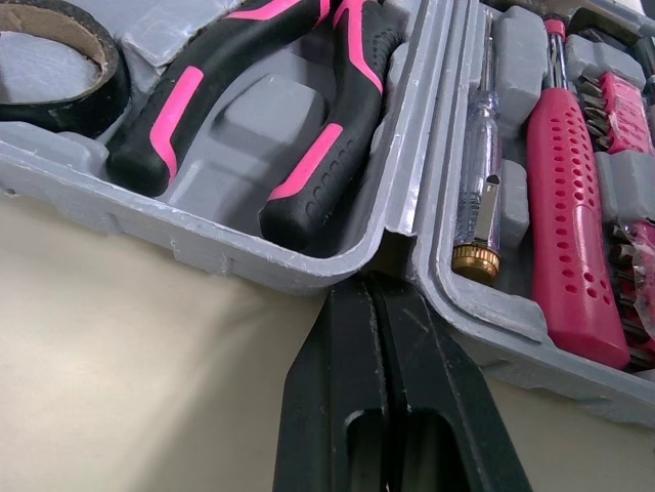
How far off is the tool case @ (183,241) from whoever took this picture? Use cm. 7.9 cm
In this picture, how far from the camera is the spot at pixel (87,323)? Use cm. 8.4 cm
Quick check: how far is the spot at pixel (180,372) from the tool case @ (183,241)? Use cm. 2.8 cm
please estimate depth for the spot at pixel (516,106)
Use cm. 13.5 cm
